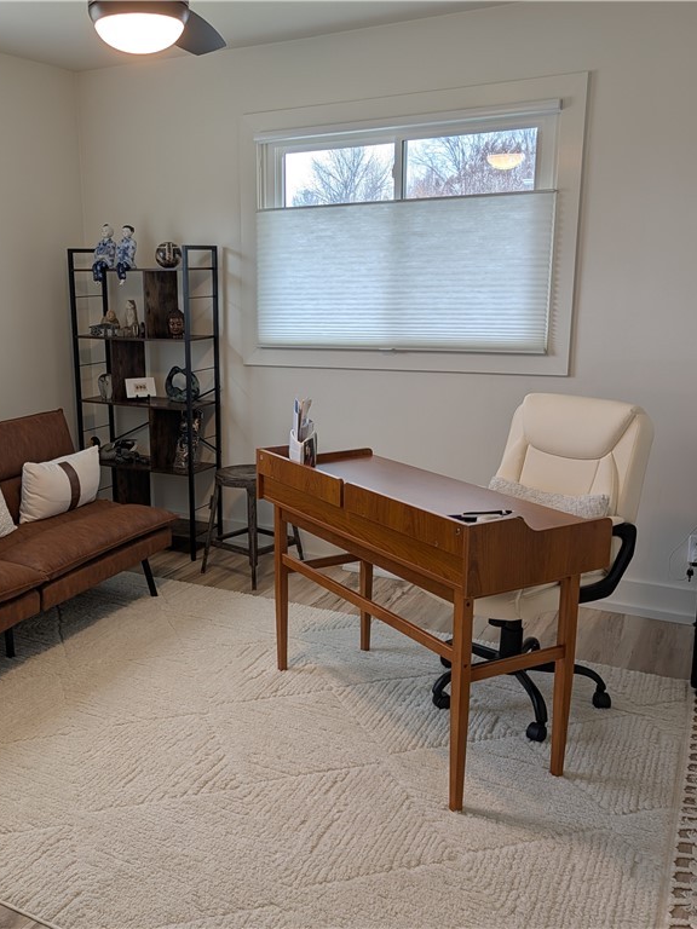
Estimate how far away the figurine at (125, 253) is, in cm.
414.4
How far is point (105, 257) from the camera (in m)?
4.16
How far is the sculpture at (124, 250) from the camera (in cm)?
414.4
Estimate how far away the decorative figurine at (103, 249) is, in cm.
420.9
